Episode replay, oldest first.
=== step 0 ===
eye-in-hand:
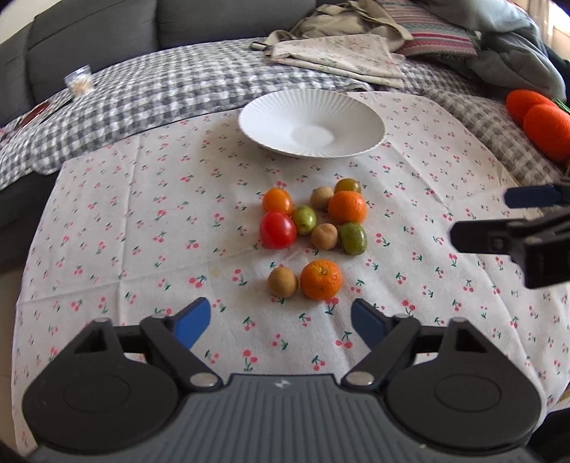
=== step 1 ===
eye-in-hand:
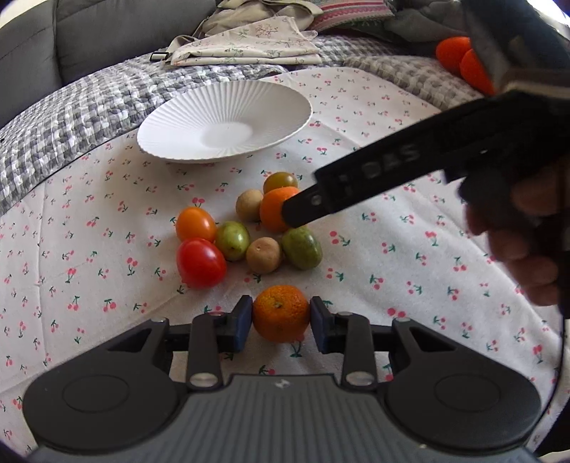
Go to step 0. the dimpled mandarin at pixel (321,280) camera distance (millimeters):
219
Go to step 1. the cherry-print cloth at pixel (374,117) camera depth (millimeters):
348
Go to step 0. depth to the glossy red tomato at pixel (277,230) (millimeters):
247
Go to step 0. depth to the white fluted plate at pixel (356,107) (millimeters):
388
